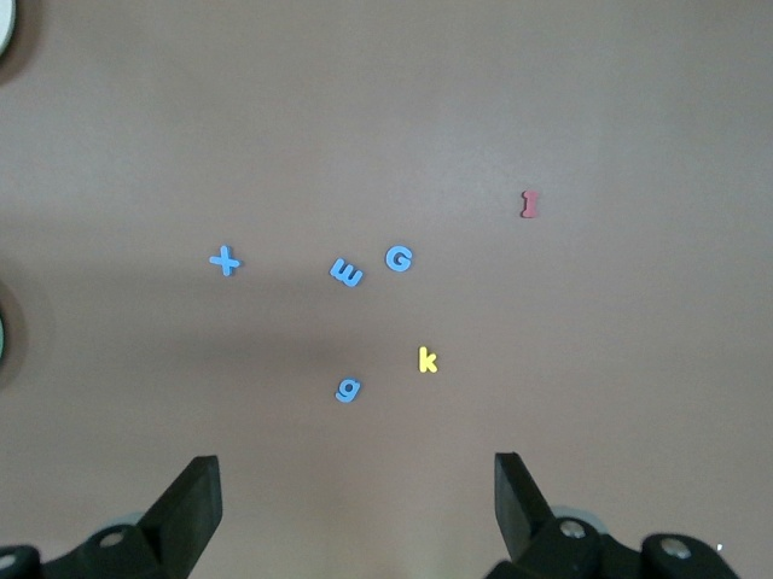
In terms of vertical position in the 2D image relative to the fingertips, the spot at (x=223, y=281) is further up.
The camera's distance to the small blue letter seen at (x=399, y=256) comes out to 57.5cm.
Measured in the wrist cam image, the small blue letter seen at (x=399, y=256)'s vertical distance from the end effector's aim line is 5.5cm up.
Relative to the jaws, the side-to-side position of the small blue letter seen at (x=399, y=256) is 2.7cm to the right.
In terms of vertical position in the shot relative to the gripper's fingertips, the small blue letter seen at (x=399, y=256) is further up.
